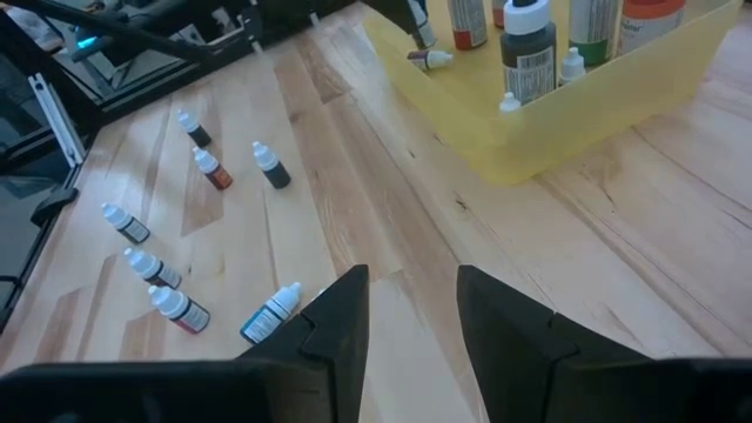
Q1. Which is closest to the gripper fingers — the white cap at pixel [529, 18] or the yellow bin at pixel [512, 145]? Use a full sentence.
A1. Of the white cap at pixel [529, 18] and the yellow bin, the one the claw is nearest to is the yellow bin.

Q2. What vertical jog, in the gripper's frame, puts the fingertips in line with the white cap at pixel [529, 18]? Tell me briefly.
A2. The gripper should go 86 mm up.

